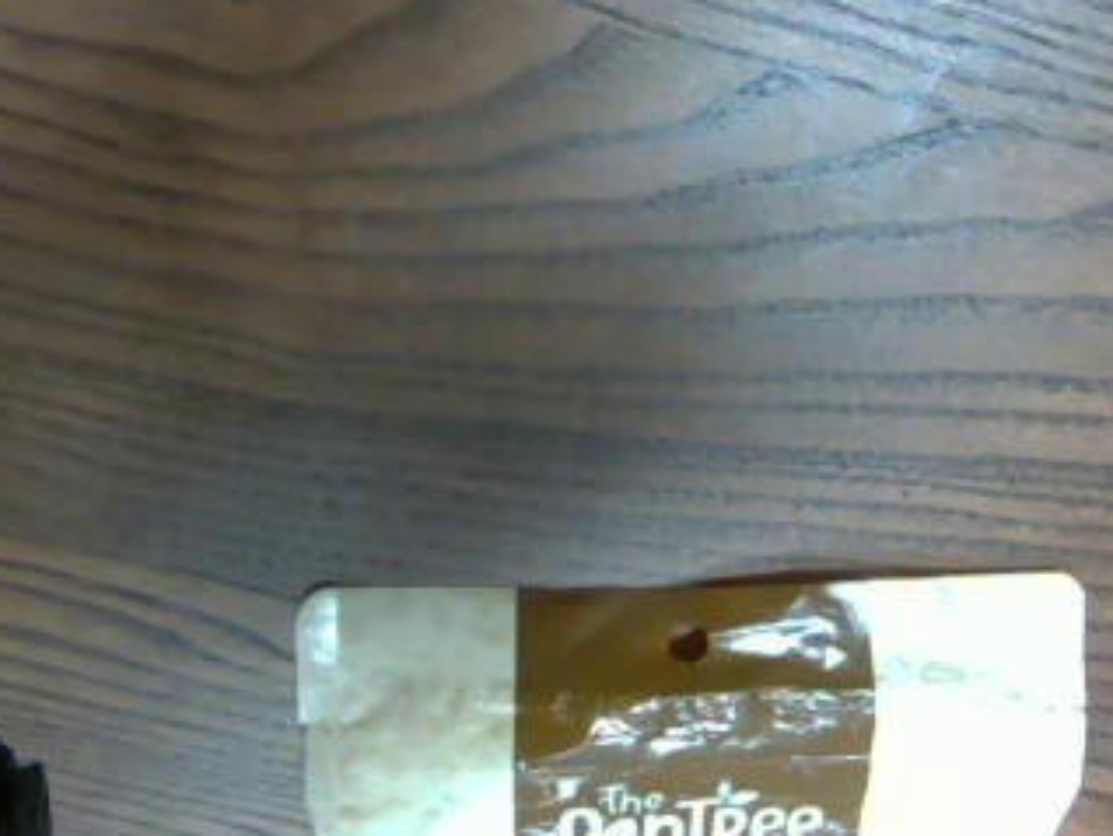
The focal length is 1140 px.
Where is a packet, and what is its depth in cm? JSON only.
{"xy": [687, 799], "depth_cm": 22.3}
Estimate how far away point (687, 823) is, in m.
0.225
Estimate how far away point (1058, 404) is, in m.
0.216
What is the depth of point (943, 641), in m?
0.223
